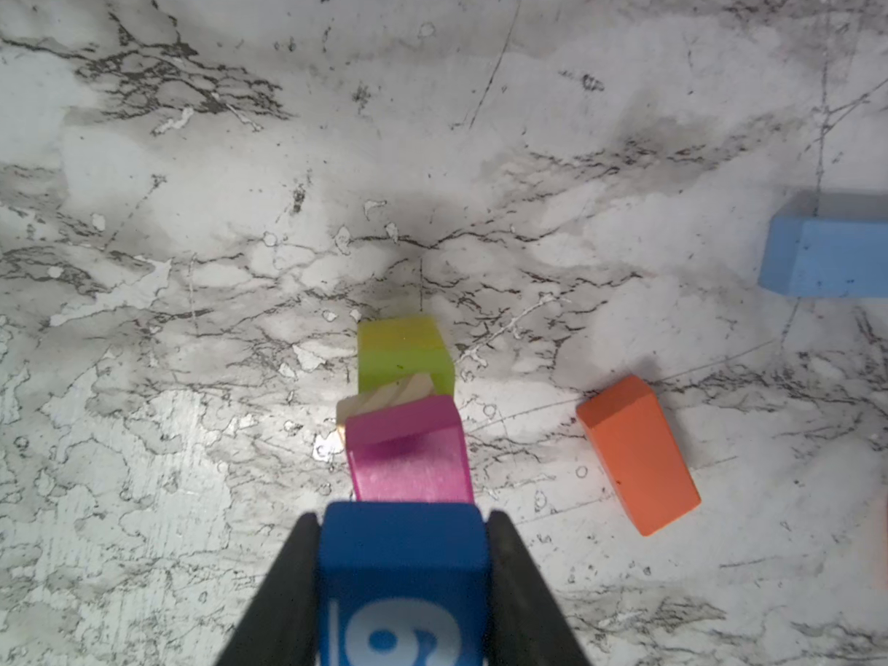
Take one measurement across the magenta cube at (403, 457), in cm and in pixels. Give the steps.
True span ~ 2.9 cm
Edge pixels: (349, 466), (466, 447)
Span in the image = sqrt((466 - 349)**2 + (466 - 447)**2) = 119 px
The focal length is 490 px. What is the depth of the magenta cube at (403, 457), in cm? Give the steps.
Depth = focal length * true span / span in the image = 490 * 2.9 / 119 = 11.9 cm
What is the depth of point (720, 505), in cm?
23.2
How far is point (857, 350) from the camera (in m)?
0.221
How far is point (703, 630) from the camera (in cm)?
24.9
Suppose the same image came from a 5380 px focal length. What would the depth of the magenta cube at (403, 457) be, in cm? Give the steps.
Depth = focal length * true span / span in the image = 5380 * 2.9 / 119 = 131.1 cm
